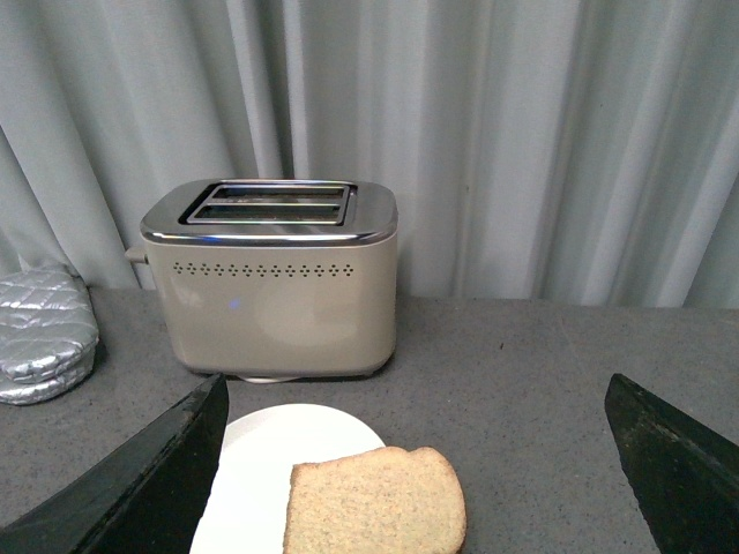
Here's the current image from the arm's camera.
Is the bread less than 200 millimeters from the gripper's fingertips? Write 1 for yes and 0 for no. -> 0
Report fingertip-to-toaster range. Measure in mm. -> My estimate: 351 millimeters.
